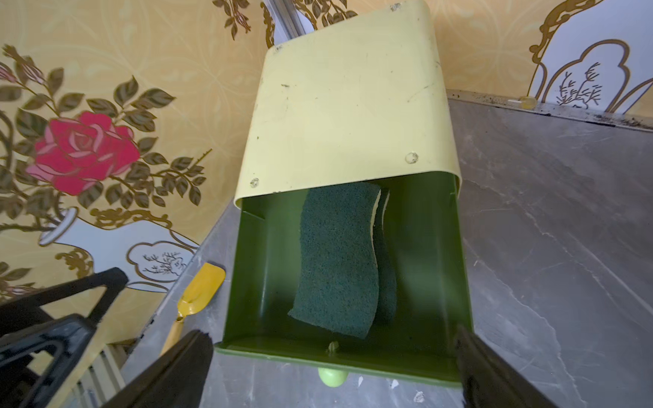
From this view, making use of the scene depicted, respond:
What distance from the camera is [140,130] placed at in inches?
16.80

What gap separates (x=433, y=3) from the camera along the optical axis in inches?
15.22

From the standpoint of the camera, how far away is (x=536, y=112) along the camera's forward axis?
0.403 metres

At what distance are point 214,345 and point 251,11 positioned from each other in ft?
1.856

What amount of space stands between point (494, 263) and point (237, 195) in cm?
33.0

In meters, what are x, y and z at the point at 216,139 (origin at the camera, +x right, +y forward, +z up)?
(-0.236, 0.537, 0.129)

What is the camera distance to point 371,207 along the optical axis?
215 mm

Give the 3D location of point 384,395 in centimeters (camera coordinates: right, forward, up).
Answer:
(7.1, 31.8, -22.1)

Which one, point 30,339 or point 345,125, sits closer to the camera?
point 30,339

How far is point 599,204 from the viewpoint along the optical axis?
1.064 ft

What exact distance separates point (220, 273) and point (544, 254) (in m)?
0.503

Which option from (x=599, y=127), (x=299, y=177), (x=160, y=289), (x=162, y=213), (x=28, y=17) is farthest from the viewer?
(x=160, y=289)

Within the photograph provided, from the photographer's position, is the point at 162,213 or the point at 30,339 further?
the point at 162,213

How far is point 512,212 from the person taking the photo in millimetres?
354

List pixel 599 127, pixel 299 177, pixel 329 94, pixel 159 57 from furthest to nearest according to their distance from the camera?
1. pixel 159 57
2. pixel 599 127
3. pixel 329 94
4. pixel 299 177

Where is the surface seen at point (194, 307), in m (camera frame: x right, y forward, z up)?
(-0.232, 0.442, -0.168)

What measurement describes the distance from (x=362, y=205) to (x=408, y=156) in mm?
55

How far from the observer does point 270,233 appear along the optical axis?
276mm

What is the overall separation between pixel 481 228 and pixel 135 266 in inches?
24.29

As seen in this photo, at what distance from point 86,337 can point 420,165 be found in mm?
233

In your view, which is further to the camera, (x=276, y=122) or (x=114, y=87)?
(x=114, y=87)

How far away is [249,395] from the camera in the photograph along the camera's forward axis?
372 millimetres

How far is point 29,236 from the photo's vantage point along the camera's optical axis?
0.369 metres
